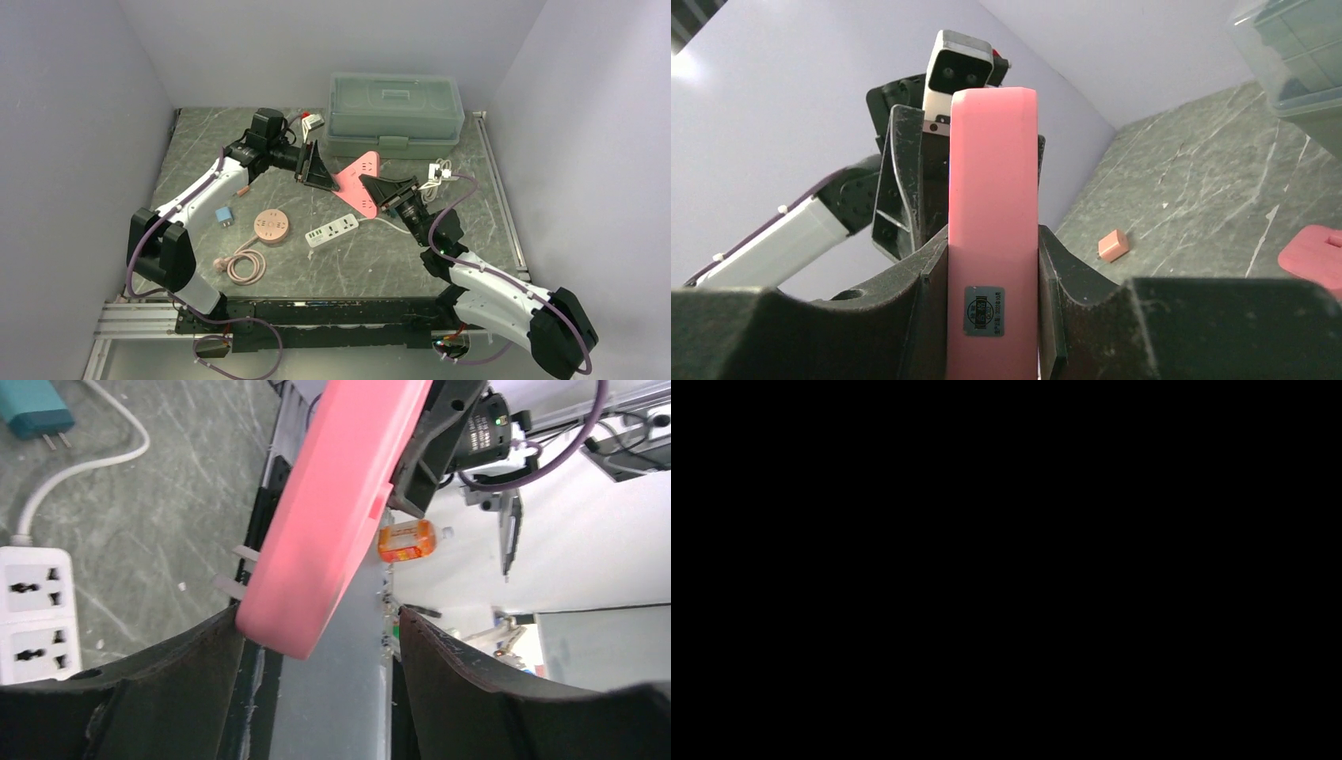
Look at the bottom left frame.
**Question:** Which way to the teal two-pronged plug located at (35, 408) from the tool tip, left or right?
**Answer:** Left.

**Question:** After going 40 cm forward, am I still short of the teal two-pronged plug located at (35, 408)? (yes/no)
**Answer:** No.

